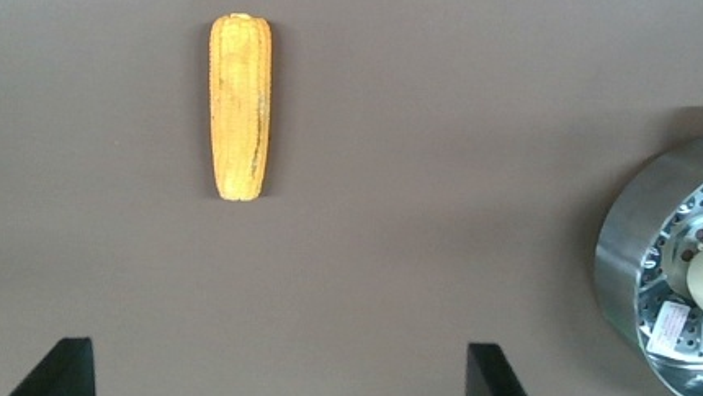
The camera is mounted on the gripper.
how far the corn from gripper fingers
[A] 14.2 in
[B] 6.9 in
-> [A]
